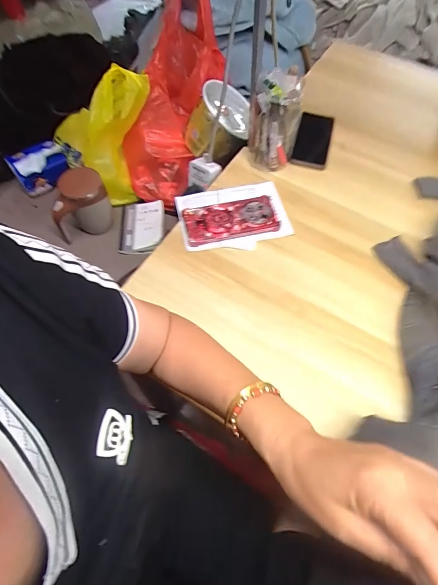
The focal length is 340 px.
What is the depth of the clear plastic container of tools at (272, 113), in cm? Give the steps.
Endpoints: (286, 72), (265, 170)
Real span ≈ 18.6 cm
Span in the image = √((286 - 265)² + (170 - 72)²) = 100 px
Depth = focal length · real span / span in the image = 340 · 18.6 / 100 = 63.2 cm
